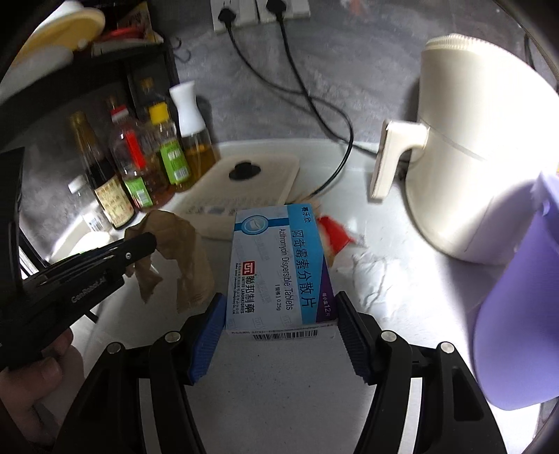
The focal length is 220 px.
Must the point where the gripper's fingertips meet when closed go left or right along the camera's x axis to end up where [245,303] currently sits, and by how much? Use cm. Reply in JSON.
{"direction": "left", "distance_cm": 2.1}

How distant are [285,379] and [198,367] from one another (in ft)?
0.388

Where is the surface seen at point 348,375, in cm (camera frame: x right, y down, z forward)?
(5.8, 11.5, 14.8)

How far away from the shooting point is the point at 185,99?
0.300 metres

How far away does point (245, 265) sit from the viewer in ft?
0.460

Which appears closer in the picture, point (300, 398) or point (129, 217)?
point (300, 398)

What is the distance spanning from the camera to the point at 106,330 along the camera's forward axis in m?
0.192

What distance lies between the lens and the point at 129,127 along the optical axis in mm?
267

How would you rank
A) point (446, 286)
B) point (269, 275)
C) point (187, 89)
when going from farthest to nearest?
point (187, 89)
point (446, 286)
point (269, 275)

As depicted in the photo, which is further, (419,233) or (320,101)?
(320,101)

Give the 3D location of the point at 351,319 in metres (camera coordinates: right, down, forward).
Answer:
(0.032, 0.036, 0.088)

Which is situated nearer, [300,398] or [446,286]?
[300,398]

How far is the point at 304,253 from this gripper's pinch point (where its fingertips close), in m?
0.033

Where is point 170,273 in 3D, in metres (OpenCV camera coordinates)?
(-0.143, 0.044, 0.253)

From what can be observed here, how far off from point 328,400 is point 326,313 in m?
0.095

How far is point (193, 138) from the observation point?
36.1 centimetres

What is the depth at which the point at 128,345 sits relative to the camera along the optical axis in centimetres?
17.9

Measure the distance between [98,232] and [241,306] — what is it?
393 mm

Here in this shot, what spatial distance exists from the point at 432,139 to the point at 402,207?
0.429 ft

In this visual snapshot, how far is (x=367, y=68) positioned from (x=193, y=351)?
0.417 metres

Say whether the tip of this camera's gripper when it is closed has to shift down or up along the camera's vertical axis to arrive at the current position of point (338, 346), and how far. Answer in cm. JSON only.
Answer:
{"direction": "down", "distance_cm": 5.8}

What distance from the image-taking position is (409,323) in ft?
0.556

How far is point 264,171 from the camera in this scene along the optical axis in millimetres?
353

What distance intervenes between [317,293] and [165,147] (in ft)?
1.243

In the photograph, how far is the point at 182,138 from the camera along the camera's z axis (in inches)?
14.00

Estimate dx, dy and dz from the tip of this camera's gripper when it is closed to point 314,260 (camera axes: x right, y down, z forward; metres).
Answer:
(0.021, -0.023, 0.006)

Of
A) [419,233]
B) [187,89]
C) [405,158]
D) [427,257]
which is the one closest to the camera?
[427,257]
